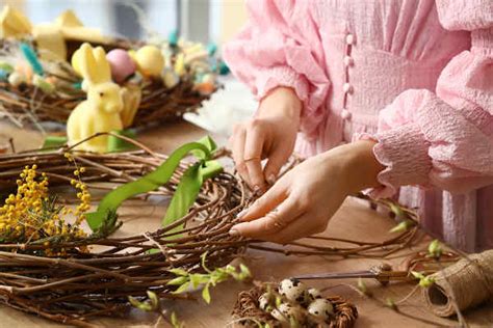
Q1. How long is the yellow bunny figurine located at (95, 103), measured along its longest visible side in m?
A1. Around 0.15 meters, longest side.

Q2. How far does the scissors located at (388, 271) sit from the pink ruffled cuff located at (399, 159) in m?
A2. It comes to 0.13 meters.

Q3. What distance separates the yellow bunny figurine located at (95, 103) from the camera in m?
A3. 1.85 meters or so.

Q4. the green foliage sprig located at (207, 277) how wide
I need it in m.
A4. Probably around 0.05 meters.

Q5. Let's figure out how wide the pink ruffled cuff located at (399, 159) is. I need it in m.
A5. I'd estimate 0.09 meters.

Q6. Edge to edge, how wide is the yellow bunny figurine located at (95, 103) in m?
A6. roughly 0.07 meters

